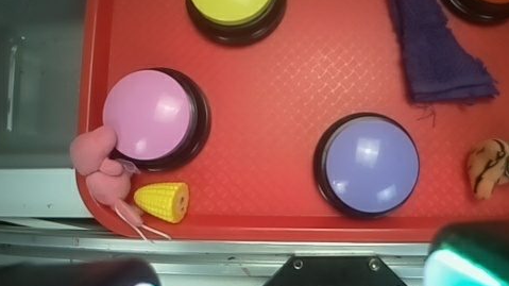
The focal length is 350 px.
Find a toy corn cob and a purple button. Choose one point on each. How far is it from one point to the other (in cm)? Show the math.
Toy corn cob: pixel (163, 201), depth ~ 26.7 cm
Purple button: pixel (369, 163), depth ~ 26.0 cm
Offset across the image ~ 15.9 cm
Depth offset = 26.7 - 26.0 = 0.7 cm
Total distance = sqrt(offset across the image**2 + depth offset**2) = sqrt(15.9**2 + 0.7**2) = 15.9 cm
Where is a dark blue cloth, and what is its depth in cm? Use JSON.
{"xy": [436, 43], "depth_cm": 28.3}
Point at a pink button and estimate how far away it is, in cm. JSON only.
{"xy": [150, 115], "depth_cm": 26.3}
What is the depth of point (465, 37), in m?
0.30
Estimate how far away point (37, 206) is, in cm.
28.7
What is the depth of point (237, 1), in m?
0.27
